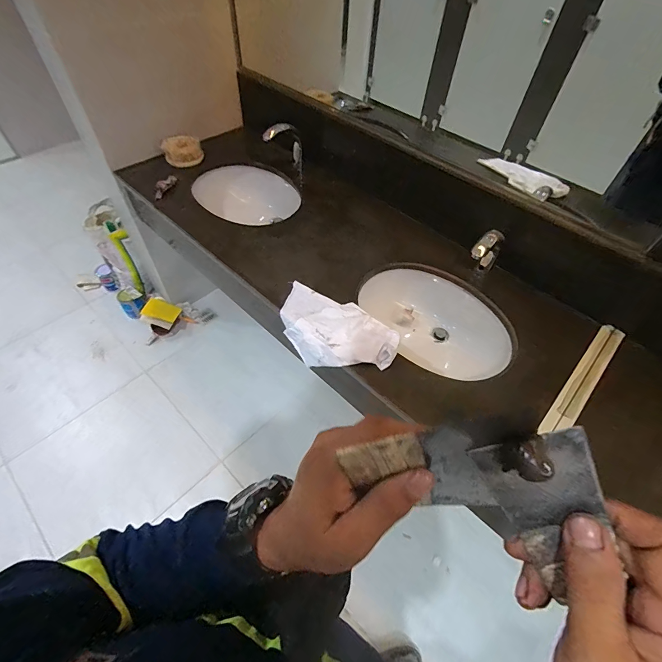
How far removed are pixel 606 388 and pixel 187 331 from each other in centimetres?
183.0

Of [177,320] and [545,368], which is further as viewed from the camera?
[177,320]

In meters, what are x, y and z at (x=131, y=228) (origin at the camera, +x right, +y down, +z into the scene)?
(-0.921, -0.473, 1.663)

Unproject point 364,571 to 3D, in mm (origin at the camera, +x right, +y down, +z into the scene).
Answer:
(123, 886, 1328)

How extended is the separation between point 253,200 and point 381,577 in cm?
152.1

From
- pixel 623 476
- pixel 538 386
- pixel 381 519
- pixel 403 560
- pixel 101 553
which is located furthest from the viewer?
pixel 403 560

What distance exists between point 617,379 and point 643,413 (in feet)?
0.38

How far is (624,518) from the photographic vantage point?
179 mm

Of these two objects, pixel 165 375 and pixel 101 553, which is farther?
pixel 165 375

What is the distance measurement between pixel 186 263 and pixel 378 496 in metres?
1.85

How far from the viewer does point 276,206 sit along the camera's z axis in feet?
4.79

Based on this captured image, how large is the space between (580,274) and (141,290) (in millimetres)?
1965

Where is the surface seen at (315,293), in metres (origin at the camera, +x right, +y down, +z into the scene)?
(-0.044, -0.103, 0.994)

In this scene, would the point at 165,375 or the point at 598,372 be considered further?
the point at 165,375

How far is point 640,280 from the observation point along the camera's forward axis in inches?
41.48

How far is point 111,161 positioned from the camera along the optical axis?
1.65m

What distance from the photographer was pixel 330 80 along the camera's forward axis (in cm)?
193.8

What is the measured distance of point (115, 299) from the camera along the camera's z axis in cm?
194.8

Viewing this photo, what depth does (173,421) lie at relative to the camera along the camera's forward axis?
5.588 feet

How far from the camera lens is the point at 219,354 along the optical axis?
6.302ft

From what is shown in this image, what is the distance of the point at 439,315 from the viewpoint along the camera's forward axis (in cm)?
114.4

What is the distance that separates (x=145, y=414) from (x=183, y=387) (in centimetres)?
21.8

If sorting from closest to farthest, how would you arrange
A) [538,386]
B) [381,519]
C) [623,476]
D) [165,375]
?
[381,519], [538,386], [623,476], [165,375]
